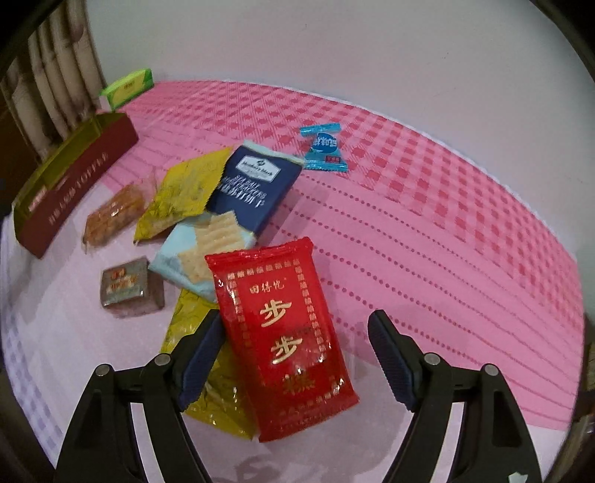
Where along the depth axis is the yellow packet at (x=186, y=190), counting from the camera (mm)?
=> About 138 millimeters from the camera.
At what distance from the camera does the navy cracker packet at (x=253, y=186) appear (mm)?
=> 141 millimeters.
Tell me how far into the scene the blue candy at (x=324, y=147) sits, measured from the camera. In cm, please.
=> It's roughly 19.7 centimeters from the lens.
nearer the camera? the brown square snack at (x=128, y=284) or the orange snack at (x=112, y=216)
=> The brown square snack sits closer.
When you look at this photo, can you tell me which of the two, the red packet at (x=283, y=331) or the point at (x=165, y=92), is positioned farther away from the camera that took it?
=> The point at (x=165, y=92), by depth.
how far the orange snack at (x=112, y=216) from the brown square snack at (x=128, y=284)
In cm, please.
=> Roughly 8.4 centimeters in a straight line.
